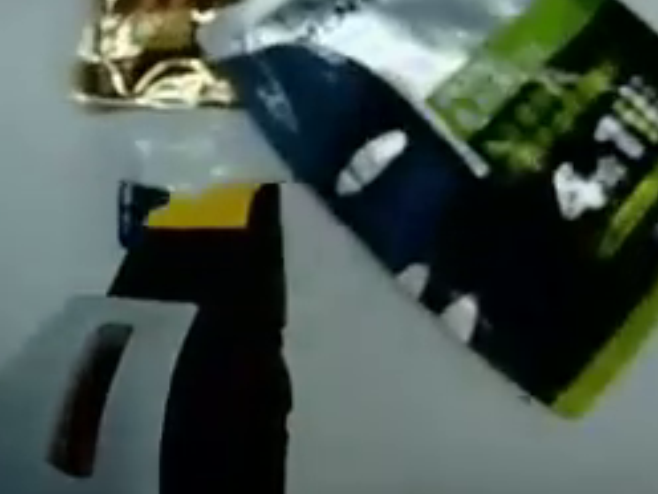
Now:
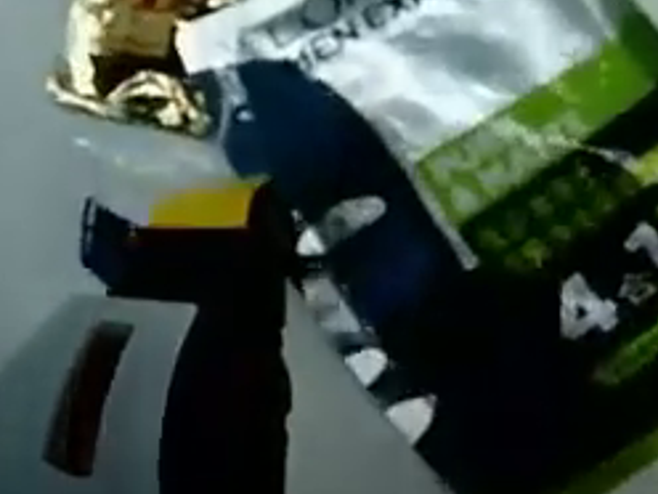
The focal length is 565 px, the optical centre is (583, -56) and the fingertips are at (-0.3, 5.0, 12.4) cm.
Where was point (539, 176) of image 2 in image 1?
[520, 93]
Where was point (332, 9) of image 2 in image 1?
out of view
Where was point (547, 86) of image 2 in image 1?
[511, 27]
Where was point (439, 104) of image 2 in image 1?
[433, 51]
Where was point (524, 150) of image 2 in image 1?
[504, 76]
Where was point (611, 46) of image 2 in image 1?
out of view
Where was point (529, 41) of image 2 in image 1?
out of view
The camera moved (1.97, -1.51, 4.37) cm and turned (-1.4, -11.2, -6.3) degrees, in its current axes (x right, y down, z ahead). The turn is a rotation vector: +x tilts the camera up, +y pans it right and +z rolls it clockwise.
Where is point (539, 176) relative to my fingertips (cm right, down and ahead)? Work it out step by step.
In image 1: (520, 93)
Lens distortion: too large to triangulate
Depth ≈ 13.1 cm
Right of the camera ≈ -1.1 cm
Down from the camera ≈ 5.7 cm
Offset = (right, down, depth) − fingertips = (-1.1, 5.7, 13.1) − (-0.3, 5.0, 12.4) = (-0.8, 0.7, 0.7) cm
Is that point where the fingertips would close? maybe
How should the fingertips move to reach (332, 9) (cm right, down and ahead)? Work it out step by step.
In image 1: out of view, so can't triangulate
Depth ≈ 14.4 cm
Right of the camera ≈ -6.9 cm
Down from the camera ≈ 1.8 cm
Offset = (right, down, depth) − fingertips = (-6.9, 1.8, 14.4) − (-0.3, 5.0, 12.4) = (-6.6, -3.2, 2.0) cm
Is that point where the fingertips would close? no
